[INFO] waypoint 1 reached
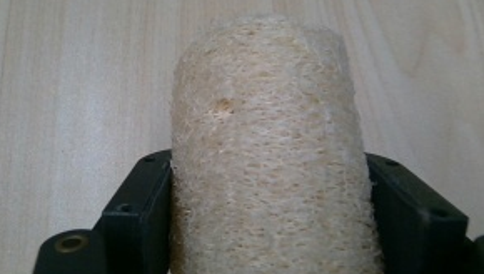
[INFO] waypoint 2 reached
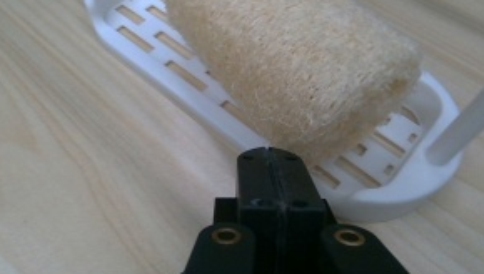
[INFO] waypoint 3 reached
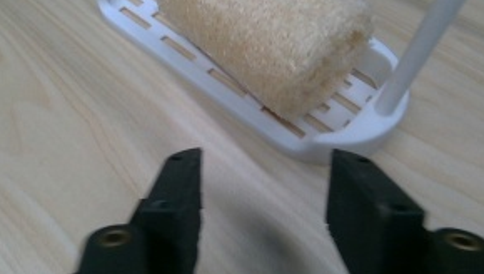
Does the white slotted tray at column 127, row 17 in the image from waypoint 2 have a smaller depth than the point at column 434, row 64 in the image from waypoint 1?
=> no
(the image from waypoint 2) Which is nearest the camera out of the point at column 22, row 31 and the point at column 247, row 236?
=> the point at column 247, row 236
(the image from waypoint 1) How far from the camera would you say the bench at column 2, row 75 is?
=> 13.1 cm
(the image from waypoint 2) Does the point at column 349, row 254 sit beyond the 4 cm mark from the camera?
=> yes
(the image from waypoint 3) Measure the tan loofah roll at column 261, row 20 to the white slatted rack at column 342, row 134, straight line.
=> 5.1 cm
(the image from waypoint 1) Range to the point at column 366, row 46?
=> 14.1 cm
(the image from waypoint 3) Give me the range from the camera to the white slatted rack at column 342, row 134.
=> 13.6 cm
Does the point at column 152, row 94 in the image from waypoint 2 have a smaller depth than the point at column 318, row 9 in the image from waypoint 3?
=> no
